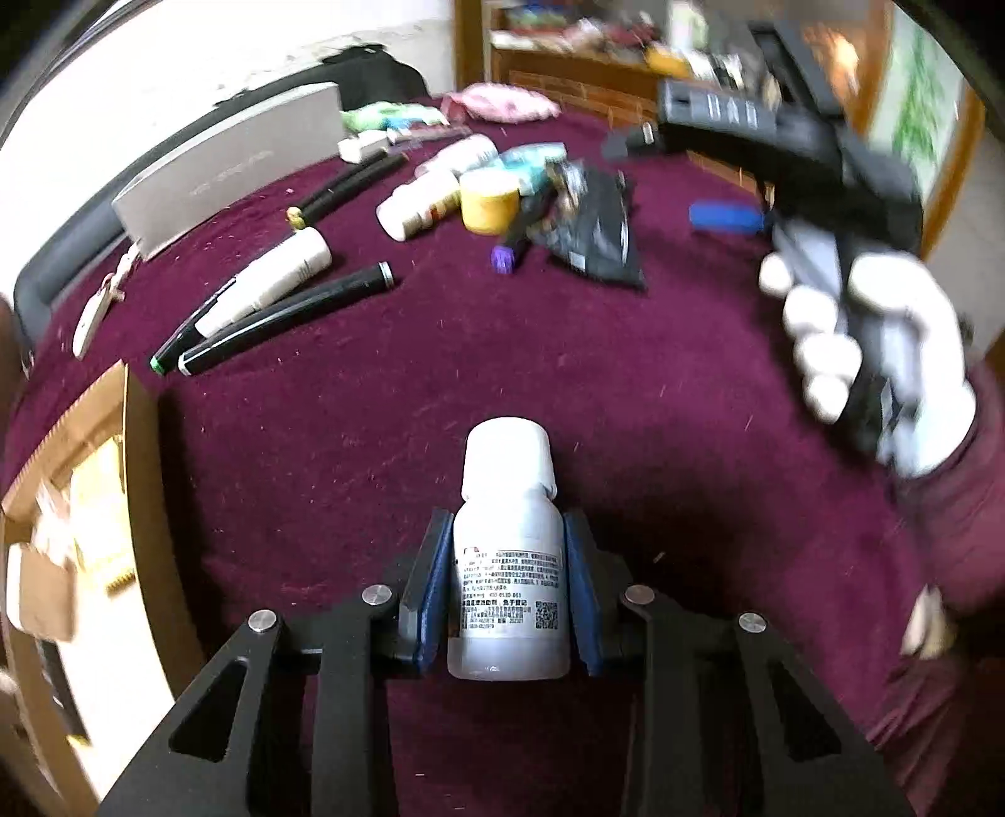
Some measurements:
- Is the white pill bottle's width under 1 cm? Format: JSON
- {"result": false}
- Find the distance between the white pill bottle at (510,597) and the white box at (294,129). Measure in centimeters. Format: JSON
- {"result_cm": 48.9}
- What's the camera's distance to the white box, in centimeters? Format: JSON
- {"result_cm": 28.9}
